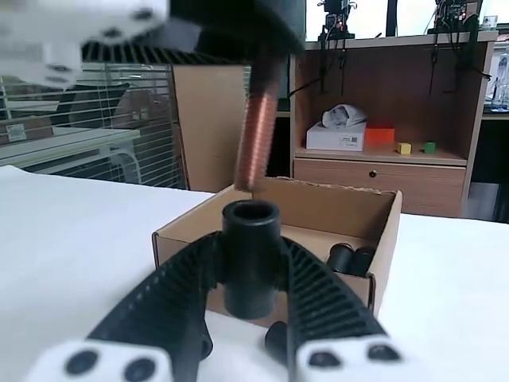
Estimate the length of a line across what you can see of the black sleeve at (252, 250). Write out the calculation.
Real size ≈ 4.5 cm
Endpoints: (252, 200), (252, 319)
Apparent size = 319 - 200 = 119 px
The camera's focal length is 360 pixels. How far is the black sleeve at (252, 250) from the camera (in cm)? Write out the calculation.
Depth = focal length · real size / apparent size = 360 · 4.5 / 119 = 13.6 cm
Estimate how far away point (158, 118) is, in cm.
148.9
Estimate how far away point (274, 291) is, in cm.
13.8
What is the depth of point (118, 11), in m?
0.08
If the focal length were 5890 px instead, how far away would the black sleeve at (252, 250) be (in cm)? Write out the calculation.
Depth = focal length · real size / apparent size = 5890 · 4.5 / 119 = 222.7 cm
